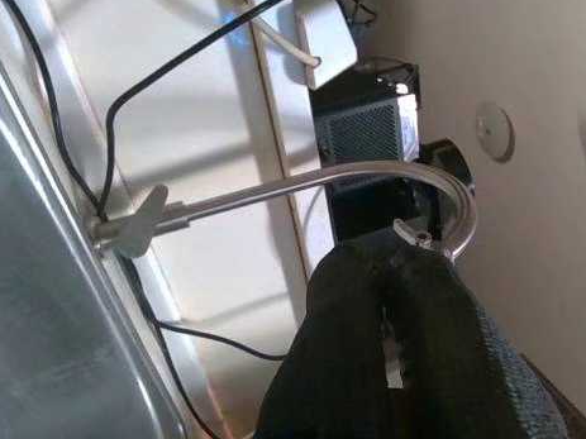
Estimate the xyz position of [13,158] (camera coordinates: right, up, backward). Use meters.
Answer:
(-0.201, 0.043, -0.386)

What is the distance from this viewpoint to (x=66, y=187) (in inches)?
16.82

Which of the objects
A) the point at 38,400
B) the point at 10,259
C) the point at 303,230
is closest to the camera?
the point at 10,259

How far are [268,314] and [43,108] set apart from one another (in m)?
0.36

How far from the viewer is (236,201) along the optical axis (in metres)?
0.49

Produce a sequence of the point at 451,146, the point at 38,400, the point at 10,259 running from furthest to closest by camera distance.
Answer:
the point at 451,146
the point at 38,400
the point at 10,259

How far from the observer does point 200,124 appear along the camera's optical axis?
52.3cm

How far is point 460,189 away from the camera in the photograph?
442 millimetres

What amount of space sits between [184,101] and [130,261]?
0.18 metres

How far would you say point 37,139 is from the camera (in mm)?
392

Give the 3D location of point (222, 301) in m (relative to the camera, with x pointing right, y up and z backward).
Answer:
(-0.087, -0.102, -0.636)

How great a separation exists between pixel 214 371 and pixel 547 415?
26.13 inches

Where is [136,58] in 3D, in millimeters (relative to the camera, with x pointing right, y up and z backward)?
(-141, 145, -478)

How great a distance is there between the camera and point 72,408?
498 mm

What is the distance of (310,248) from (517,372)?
21.41 inches

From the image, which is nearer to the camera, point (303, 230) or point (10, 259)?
point (10, 259)

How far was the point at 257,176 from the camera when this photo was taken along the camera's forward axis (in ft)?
1.85

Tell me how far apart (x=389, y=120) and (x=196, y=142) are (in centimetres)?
26.9

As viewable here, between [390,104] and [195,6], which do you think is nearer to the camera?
[195,6]

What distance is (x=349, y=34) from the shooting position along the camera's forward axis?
1.525ft

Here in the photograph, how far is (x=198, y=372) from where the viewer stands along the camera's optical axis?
67.0 cm

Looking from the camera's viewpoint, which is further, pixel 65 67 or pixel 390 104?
pixel 390 104
